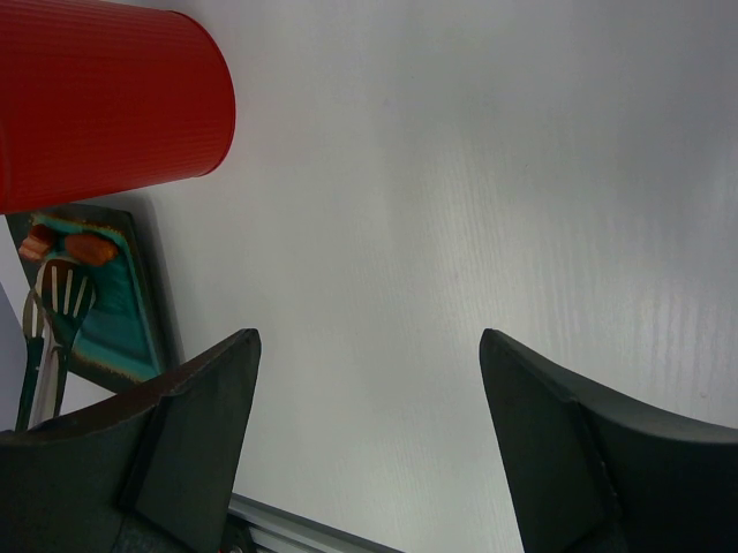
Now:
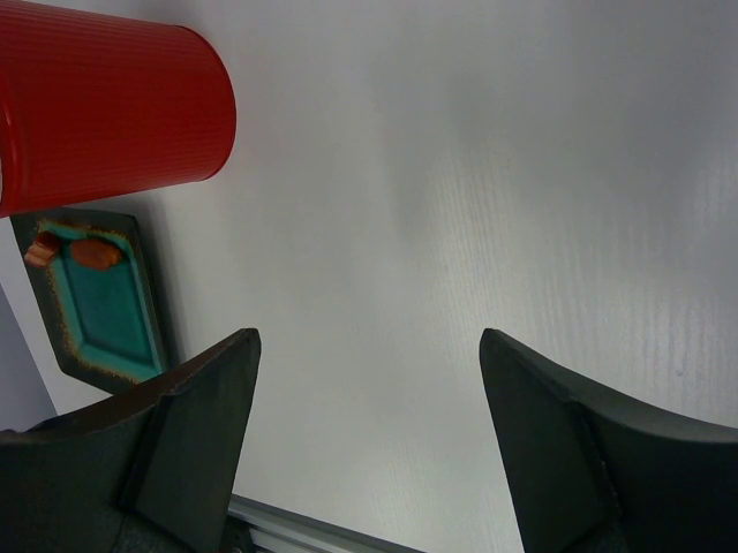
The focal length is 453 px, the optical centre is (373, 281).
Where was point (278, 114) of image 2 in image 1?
[278, 108]
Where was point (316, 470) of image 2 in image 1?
[315, 470]
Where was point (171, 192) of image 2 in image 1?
[169, 188]
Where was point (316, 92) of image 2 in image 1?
[317, 86]
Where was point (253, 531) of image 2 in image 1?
[252, 530]
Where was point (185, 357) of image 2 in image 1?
[183, 355]
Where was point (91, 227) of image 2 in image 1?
[86, 222]
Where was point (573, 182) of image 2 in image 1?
[583, 183]
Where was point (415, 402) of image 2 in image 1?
[416, 404]
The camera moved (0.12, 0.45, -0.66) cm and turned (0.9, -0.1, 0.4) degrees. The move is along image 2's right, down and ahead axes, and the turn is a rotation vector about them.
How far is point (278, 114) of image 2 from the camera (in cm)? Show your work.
Match in image 1: (278, 108)
Lens distortion: small
Corrected for the turn = (278, 108) rotated by (-0.9, 0.1, -0.4) degrees = (278, 117)
Disparity in y = 117 - 114 = 3 px, too small to triangulate
Depth by eye ≈ 28.7 cm
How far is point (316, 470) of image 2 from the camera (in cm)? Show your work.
Match in image 1: (315, 470)
Lens distortion: small
Corrected for the turn = (315, 470) rotated by (-0.9, 0.1, -0.4) degrees = (317, 479)
Disparity in y = 479 - 470 = 9 px, too small to triangulate
Depth by eye ≈ 38.6 cm
